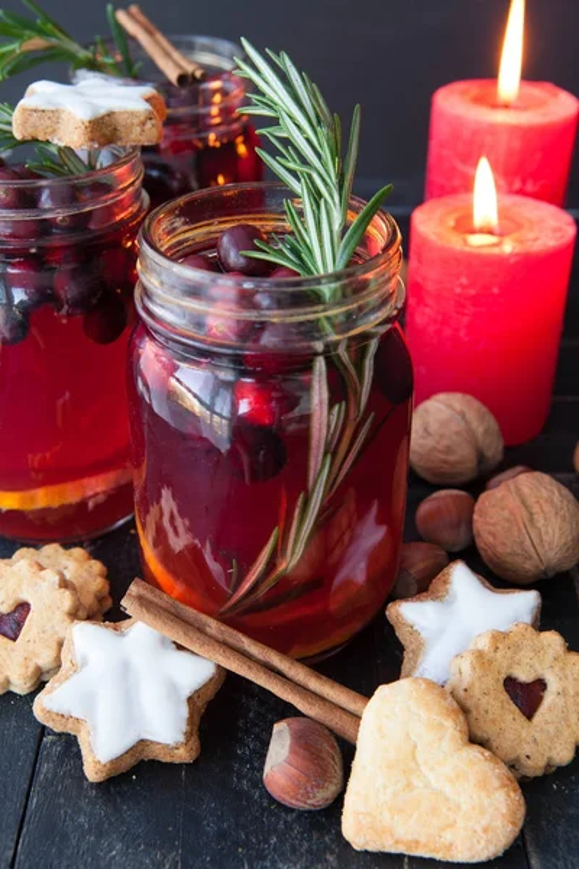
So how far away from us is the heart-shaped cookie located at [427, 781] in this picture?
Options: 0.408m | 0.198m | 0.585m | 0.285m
0.408m

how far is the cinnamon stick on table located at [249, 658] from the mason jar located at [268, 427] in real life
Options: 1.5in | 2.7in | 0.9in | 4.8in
2.7in

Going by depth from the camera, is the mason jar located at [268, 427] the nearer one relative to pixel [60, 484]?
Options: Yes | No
Yes

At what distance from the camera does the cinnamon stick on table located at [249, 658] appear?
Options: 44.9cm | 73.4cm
44.9cm

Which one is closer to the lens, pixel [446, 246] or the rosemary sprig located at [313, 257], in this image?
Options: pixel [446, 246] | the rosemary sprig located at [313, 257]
the rosemary sprig located at [313, 257]

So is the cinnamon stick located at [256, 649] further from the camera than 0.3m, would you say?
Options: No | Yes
Yes

